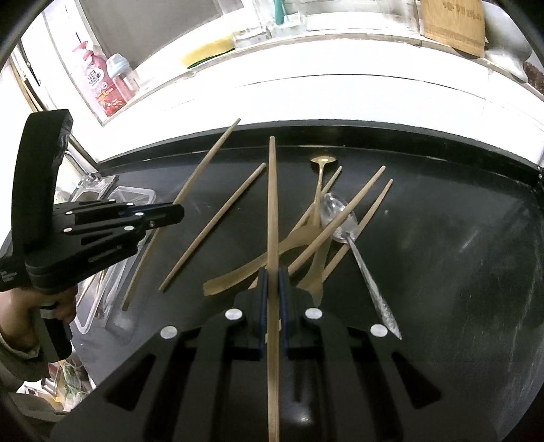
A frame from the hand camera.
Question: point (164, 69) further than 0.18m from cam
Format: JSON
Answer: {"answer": true}

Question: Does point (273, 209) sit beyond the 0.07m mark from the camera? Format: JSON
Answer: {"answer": true}

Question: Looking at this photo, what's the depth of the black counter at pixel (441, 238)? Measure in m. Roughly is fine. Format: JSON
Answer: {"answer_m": 0.18}

